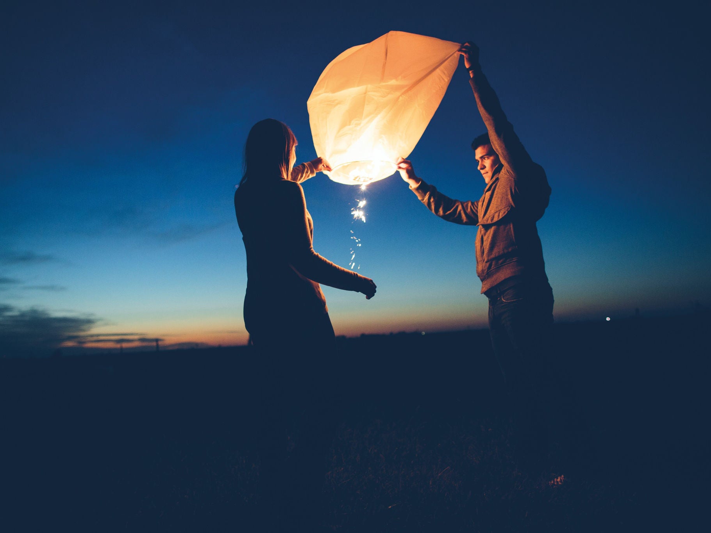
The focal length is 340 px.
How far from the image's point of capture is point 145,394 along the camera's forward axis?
20.7 ft

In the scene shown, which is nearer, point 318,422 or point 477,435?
point 318,422

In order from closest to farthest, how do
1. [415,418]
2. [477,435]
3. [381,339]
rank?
[477,435] → [415,418] → [381,339]

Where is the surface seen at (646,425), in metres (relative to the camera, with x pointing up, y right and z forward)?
(-1.56, 2.85, 3.49)

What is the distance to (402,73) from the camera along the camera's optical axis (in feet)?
7.30

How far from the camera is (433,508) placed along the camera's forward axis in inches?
81.5

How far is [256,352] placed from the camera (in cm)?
177

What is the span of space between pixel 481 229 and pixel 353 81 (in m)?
1.42

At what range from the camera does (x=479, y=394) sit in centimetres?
496

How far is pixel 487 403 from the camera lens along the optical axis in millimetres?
4449

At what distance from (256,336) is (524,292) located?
5.73 feet

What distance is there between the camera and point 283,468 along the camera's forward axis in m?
1.66

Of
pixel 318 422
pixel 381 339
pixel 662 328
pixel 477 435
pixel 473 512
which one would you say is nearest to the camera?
pixel 318 422

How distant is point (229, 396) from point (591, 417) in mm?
5194

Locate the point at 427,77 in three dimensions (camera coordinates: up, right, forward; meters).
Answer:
(1.26, 0.48, 2.30)

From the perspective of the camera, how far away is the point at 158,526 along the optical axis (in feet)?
6.29

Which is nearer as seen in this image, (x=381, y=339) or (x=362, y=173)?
(x=362, y=173)

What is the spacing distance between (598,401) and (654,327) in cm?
2046

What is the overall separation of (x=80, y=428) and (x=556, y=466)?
15.9 feet

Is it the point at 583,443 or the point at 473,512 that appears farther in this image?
the point at 583,443

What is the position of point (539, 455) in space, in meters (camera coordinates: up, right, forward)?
(-1.32, 1.28, 2.45)

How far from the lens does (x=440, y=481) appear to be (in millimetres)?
2356

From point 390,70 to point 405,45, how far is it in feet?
0.60
